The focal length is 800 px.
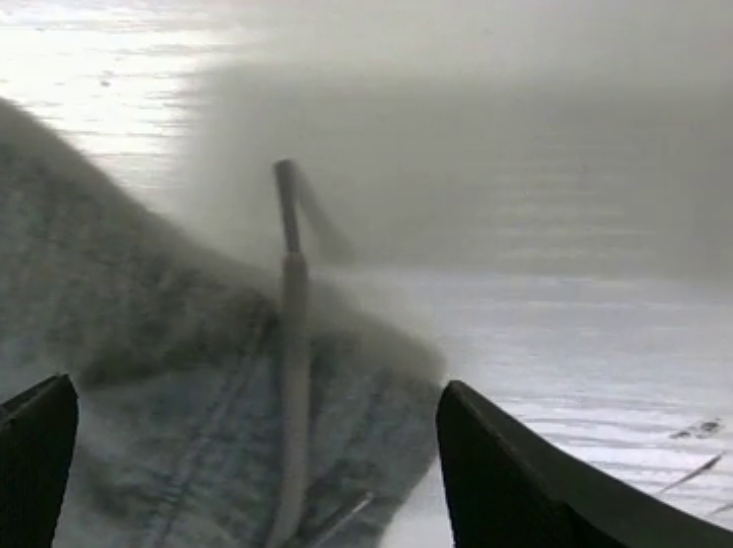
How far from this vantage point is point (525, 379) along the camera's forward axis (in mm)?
187

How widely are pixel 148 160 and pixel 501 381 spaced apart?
0.094m

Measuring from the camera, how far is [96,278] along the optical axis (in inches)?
6.97

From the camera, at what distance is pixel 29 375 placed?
18.2cm

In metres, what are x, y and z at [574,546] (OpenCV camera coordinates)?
(0.020, 0.027, 0.080)

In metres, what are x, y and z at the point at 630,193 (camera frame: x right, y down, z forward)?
(0.055, -0.017, 0.174)

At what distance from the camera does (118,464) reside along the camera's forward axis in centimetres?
19.0

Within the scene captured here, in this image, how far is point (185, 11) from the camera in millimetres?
160

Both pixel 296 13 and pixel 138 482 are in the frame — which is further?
pixel 138 482

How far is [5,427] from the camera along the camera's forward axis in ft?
0.362

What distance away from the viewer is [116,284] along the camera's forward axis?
0.583 feet

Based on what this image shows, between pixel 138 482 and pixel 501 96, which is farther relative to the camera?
pixel 138 482

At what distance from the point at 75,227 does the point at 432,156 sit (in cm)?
8.0

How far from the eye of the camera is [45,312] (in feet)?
0.586

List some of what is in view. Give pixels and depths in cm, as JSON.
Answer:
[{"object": "waistband", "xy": [229, 486], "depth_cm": 19.4}]

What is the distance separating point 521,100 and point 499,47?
12mm

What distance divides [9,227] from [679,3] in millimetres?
148
